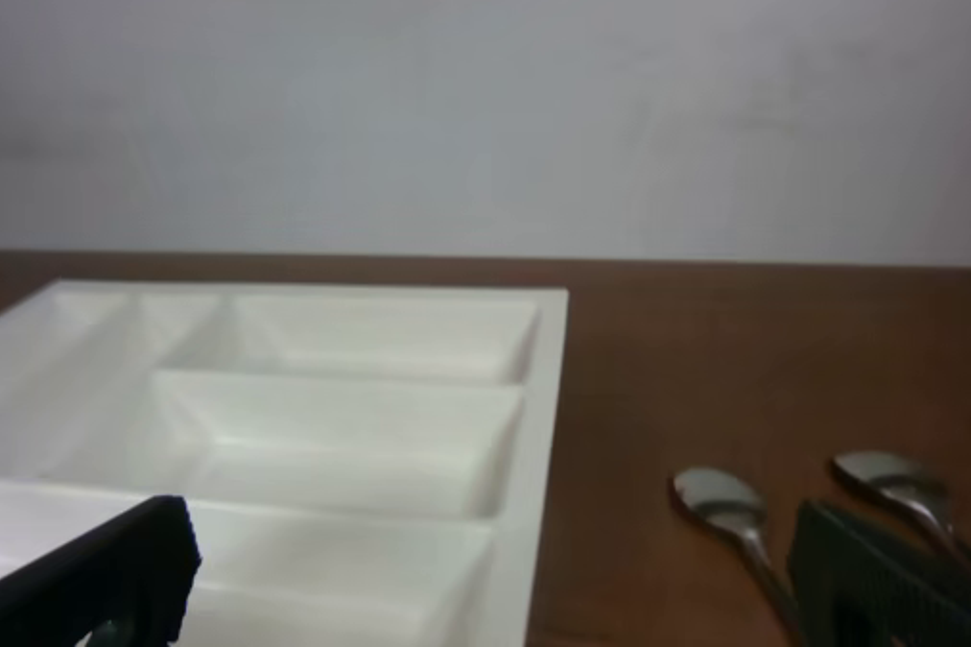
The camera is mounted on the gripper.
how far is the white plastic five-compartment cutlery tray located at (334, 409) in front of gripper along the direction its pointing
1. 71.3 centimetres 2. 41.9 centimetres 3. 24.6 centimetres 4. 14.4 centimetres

3

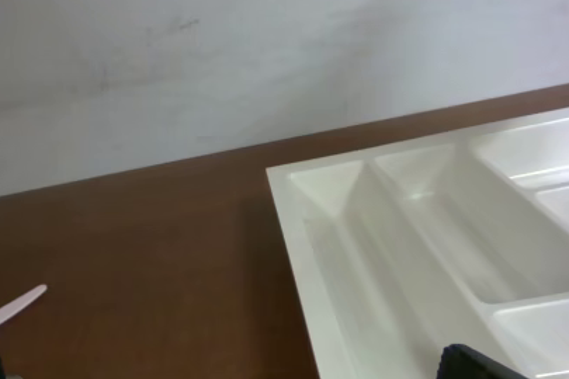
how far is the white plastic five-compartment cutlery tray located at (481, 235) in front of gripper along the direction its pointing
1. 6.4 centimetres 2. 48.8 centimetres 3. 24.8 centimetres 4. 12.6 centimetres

3

